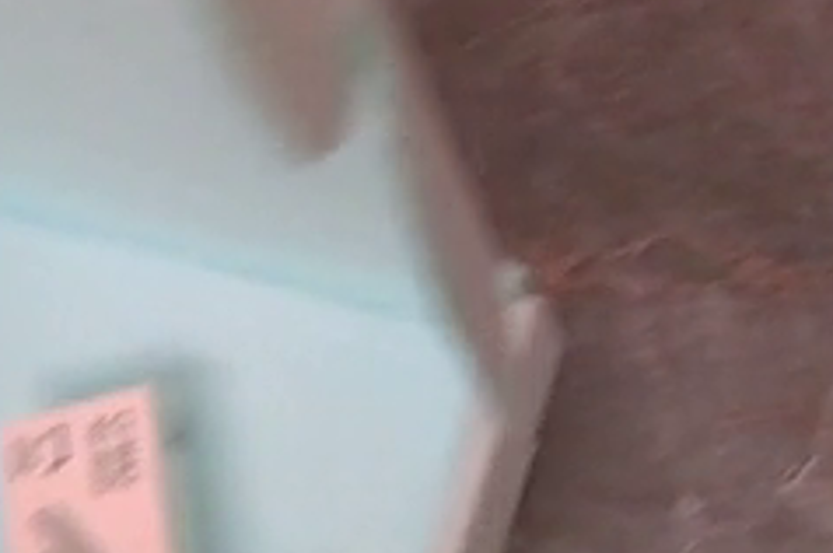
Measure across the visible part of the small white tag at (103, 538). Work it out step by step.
Real size ≈ 2.9 cm
Opposite edges: (10, 552), (170, 528)
Size in pixels = sqrt((170 - 10)^2 + (552 - 528)^2) = 162 px
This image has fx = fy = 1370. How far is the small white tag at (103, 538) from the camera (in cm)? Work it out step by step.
Distance = focal length * real size / size in pixels = 1370 * 2.9 / 162 = 24.5 cm
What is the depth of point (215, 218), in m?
0.232
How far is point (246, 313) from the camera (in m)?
0.258
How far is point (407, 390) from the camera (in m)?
0.249
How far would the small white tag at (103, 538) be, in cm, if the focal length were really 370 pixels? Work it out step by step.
Distance = focal length * real size / size in pixels = 370 * 2.9 / 162 = 6.6 cm
